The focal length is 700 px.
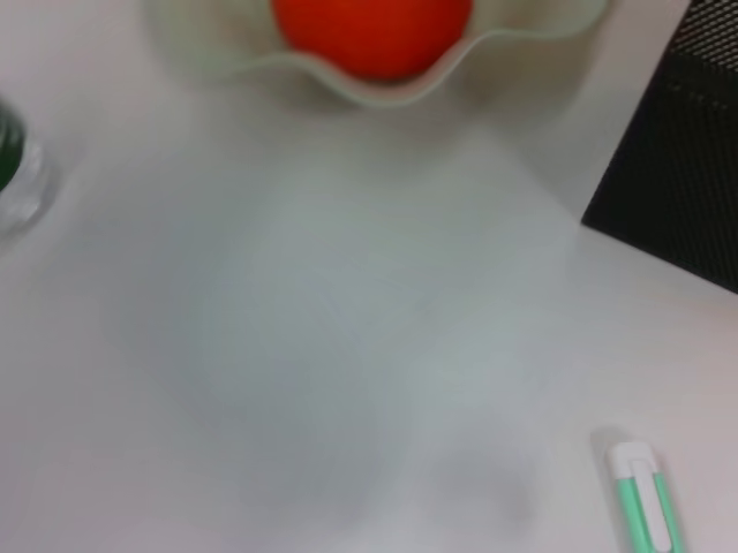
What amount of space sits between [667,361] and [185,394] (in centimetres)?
18.1

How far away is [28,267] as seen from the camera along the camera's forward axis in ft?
0.949

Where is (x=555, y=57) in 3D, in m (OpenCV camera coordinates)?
(0.077, -0.096, 0.303)

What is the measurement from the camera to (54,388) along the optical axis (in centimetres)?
27.2

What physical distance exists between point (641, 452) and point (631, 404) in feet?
0.068

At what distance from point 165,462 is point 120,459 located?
17mm

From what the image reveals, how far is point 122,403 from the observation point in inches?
10.56

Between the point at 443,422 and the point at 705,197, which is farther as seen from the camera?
the point at 443,422

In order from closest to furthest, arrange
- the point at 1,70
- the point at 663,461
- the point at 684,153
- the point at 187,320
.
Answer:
1. the point at 684,153
2. the point at 663,461
3. the point at 187,320
4. the point at 1,70

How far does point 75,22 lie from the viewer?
0.328 meters

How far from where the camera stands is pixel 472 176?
288mm

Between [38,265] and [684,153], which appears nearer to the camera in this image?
[684,153]

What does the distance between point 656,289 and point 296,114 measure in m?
0.164

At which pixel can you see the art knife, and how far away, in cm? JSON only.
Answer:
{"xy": [646, 497], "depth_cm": 23.4}

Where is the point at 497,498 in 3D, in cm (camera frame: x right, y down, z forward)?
(4.3, 7.8, 24.8)

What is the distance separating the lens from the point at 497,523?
245mm

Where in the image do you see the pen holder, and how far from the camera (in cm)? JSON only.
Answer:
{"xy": [680, 196], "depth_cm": 22.8}

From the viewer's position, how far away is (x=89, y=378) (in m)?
0.273

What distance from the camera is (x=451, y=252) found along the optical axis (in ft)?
0.913

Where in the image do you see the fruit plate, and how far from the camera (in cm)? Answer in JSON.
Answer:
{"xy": [347, 86], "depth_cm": 25.0}
